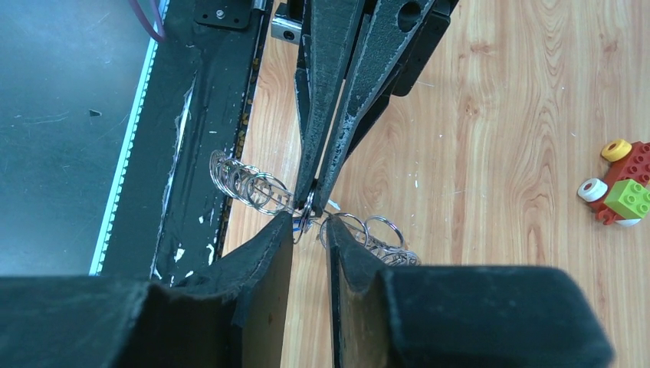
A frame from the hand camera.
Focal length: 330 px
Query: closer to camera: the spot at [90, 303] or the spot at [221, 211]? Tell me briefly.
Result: It looks like the spot at [90, 303] is nearer.
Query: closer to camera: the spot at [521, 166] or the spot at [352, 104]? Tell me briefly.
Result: It looks like the spot at [352, 104] is nearer.
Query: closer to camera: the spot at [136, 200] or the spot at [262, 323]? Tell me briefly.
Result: It looks like the spot at [262, 323] is nearer.
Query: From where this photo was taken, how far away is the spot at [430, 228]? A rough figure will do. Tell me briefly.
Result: The camera is 0.39 m from the spot at [430, 228].
